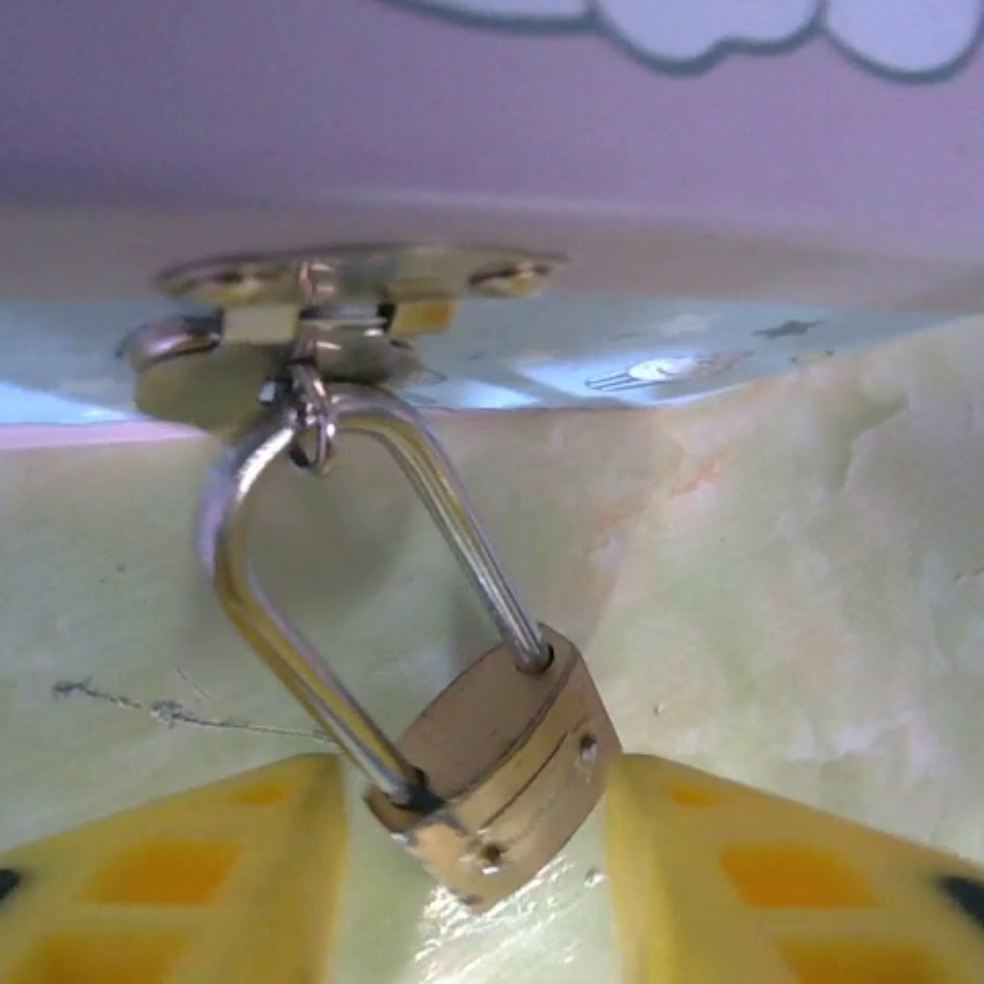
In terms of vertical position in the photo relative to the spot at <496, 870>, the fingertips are further up.
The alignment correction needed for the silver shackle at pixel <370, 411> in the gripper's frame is 0.3 in left and 1.8 in up.
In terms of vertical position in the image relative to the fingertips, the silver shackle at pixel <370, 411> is further up.
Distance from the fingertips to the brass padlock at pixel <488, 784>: 0.4 in.
